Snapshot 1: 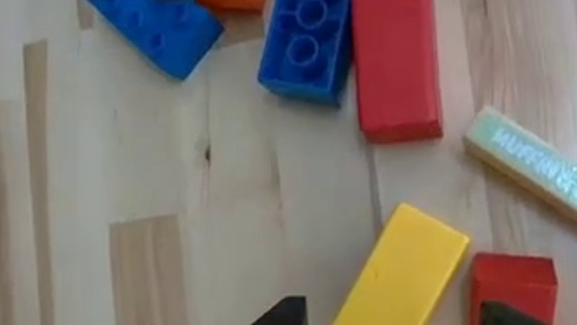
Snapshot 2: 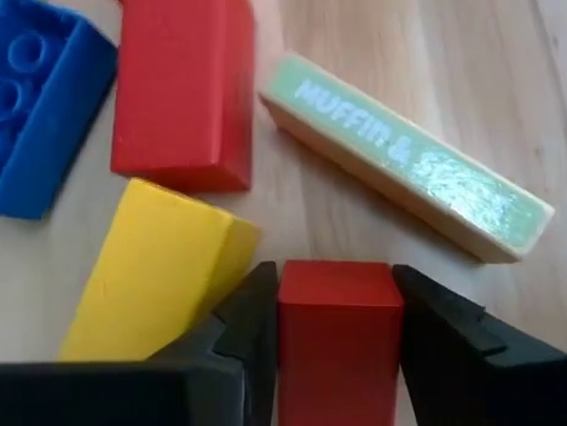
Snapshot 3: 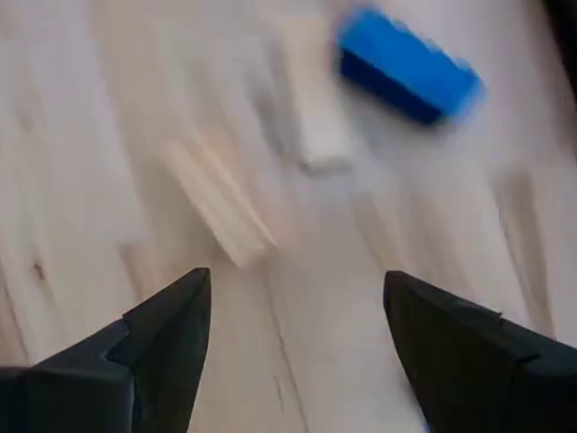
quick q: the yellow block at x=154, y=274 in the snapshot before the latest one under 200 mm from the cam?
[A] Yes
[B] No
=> [A]
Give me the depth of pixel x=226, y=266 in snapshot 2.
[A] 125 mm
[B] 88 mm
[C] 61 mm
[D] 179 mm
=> [B]
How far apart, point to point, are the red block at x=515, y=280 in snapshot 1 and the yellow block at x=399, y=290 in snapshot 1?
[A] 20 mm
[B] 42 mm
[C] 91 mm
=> [B]
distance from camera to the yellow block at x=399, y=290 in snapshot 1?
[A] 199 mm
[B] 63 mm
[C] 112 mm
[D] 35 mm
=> [A]
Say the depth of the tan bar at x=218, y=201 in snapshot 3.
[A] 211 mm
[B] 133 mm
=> [A]
